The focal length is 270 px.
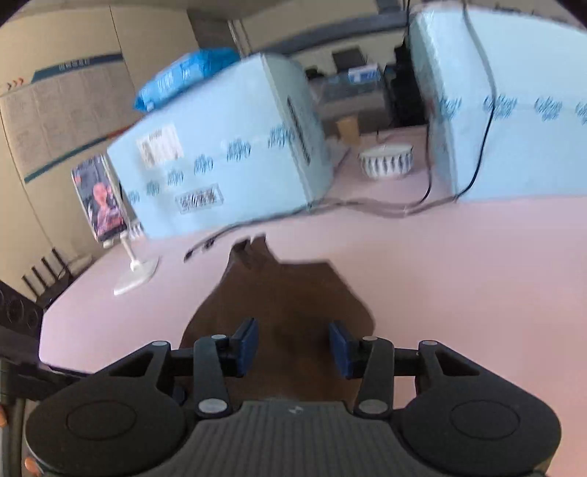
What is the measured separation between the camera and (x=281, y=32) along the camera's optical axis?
291.0 cm

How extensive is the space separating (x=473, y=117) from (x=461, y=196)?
0.387 ft

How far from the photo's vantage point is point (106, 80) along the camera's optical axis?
1413mm

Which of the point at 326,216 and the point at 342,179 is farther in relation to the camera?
the point at 342,179

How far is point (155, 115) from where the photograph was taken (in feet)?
1.404

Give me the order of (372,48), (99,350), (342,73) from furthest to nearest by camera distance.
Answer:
(372,48), (342,73), (99,350)

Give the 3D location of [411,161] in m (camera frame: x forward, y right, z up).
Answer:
(0.464, 0.222, 0.188)

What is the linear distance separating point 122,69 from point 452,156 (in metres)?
2.504

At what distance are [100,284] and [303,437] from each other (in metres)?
0.657

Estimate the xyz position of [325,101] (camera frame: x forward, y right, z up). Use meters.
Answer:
(2.069, 0.271, 1.371)

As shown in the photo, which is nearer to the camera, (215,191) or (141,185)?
(215,191)

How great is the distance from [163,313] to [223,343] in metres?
0.294

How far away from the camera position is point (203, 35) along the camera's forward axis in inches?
93.88

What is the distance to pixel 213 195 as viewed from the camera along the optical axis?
0.507m

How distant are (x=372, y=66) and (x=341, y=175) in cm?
178.0

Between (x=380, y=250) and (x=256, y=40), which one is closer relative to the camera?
(x=380, y=250)

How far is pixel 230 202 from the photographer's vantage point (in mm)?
504

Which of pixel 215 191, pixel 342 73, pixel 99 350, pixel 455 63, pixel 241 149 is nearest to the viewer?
pixel 455 63

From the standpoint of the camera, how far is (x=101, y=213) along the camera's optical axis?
415 millimetres

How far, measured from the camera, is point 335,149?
0.763 m

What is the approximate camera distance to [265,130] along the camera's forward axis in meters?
0.393

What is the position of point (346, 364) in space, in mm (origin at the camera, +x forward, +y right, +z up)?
(93, 19, -37)

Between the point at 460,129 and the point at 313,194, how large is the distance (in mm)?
261
